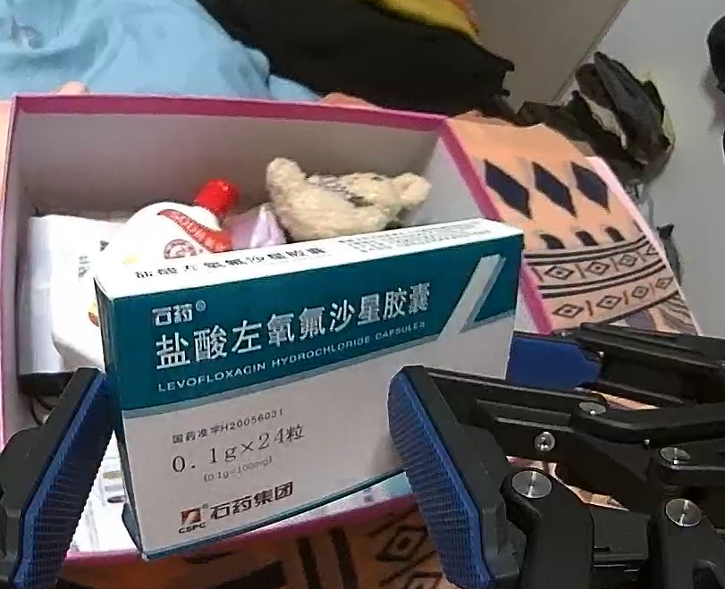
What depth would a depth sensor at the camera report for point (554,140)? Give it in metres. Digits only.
0.685
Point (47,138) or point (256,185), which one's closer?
point (47,138)
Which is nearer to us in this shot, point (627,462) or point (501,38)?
point (627,462)
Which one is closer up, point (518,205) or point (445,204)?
point (445,204)
